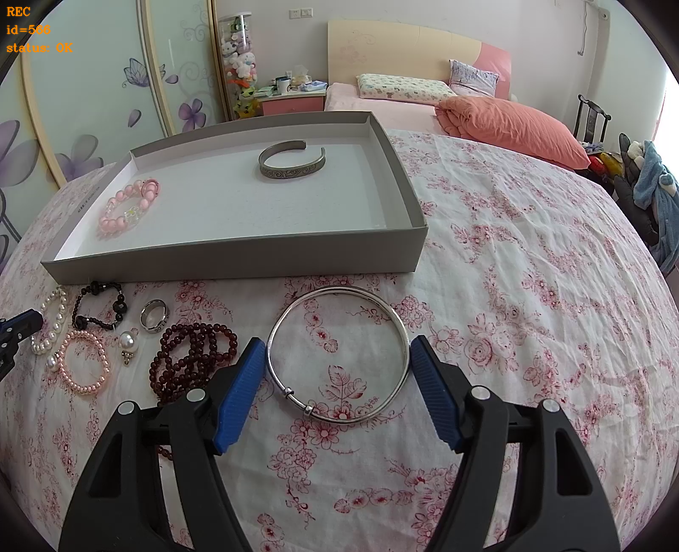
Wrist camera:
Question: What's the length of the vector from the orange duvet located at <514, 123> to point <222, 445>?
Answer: 120 cm

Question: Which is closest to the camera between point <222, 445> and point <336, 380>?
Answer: point <222, 445>

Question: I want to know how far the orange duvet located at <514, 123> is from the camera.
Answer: 74 cm

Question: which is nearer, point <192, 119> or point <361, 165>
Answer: point <361, 165>

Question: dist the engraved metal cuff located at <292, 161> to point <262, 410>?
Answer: 22 cm

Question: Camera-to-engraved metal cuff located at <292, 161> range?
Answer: 23 cm

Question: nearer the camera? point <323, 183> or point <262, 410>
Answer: point <262, 410>

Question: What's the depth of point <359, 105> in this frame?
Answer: 124 cm

